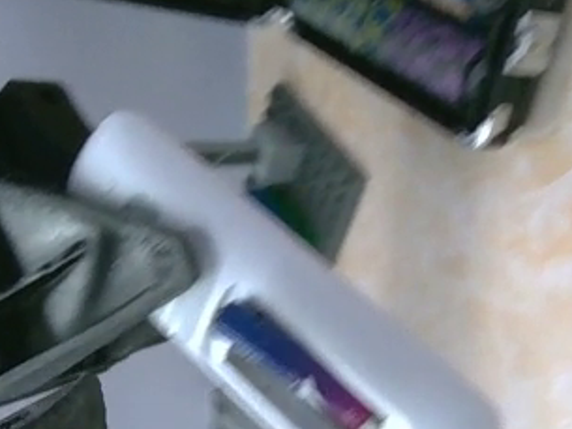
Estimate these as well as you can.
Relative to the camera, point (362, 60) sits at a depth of 48.7 cm.
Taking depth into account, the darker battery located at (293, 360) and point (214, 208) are 4.6 cm apart.
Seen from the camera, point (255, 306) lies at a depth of 19.9 cm.
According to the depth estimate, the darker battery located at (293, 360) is 19.1 cm from the camera.
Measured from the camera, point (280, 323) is 19.6 cm away.
